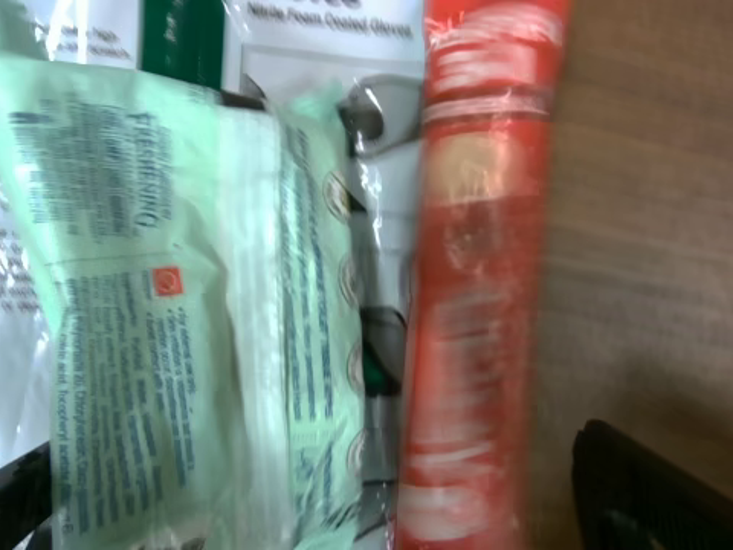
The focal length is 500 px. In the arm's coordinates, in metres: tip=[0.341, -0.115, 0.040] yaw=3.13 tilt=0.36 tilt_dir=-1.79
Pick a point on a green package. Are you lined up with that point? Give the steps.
Green package: pixel (174, 193)
Spot straight below the gripper: (335, 428)
Error right in the image ≈ -0.033 m
Error up in the image ≈ 0.050 m
Image right, in the arm's axes = (cos(yaw), sin(yaw)) = (cos(3.13), sin(3.13)) = (-1.000, 0.012)
Image up, in the arm's axes = (-sin(yaw), cos(yaw)) = (-0.012, -1.000)
Move = error right × image right + error up × image up = -0.033 × (-1.000, 0.012) + 0.050 × (-0.012, -1.000) = (0.032, -0.050) m
Goal = tip + move = (0.341, -0.115) + (0.032, -0.050) = (0.373, -0.165) m
Distance to move = √(0.032² + (-0.050)²) = 0.059 m
Lined up (within 0.02 m)? 0.059 ≥ 0.02, so no
